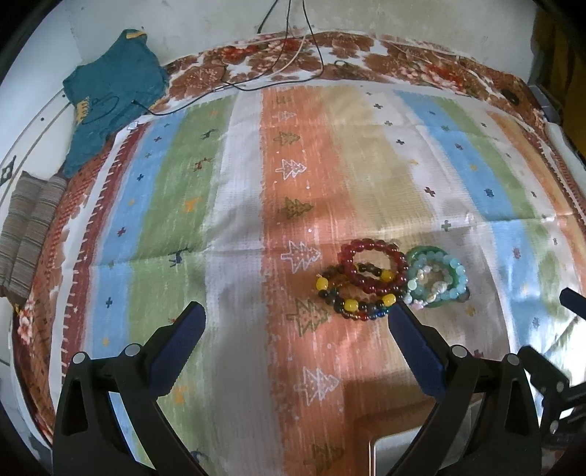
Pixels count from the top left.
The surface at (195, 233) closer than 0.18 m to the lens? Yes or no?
No
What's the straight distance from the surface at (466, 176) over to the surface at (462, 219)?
0.109 m
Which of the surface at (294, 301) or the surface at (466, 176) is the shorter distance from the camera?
The surface at (294, 301)
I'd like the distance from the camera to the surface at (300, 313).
0.213 m
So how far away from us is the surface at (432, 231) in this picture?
0.245 m
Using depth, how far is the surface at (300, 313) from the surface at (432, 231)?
0.189 m
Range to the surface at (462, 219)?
0.245 m
